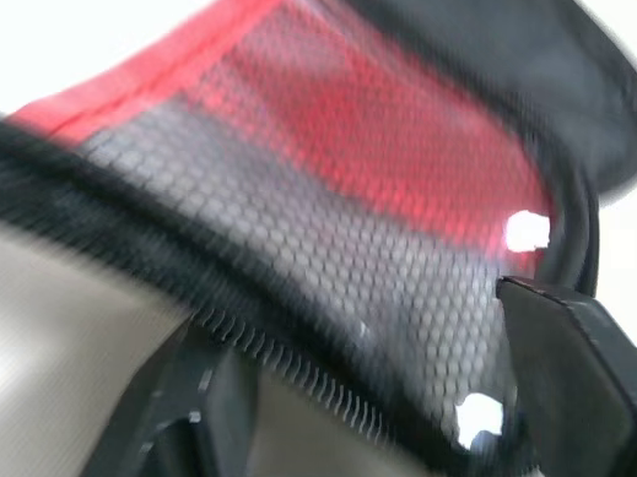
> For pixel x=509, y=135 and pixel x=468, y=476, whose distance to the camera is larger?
Pixel x=509, y=135 is farther.
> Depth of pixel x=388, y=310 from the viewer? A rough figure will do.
Around 0.10 m.
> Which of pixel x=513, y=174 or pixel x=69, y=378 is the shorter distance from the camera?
Pixel x=69, y=378 is closer to the camera.
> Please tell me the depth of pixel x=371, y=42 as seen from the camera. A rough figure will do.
It's about 0.14 m away.
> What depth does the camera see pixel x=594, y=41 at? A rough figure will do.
0.22 m or so.
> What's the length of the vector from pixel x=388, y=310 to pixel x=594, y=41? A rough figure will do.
0.20 m
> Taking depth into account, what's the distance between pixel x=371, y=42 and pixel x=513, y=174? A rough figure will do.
Roughly 0.06 m in a straight line.
